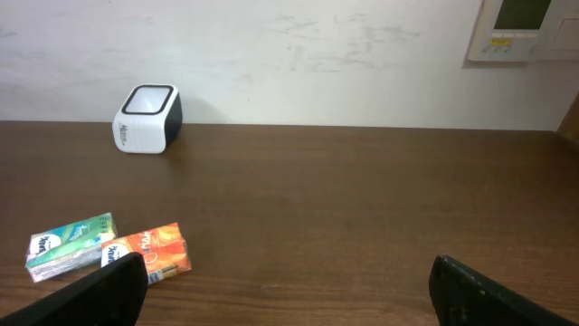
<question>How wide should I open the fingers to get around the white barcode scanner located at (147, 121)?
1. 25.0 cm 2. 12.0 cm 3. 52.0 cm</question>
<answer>2</answer>
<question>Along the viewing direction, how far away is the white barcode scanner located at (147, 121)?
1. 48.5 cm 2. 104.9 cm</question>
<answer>1</answer>
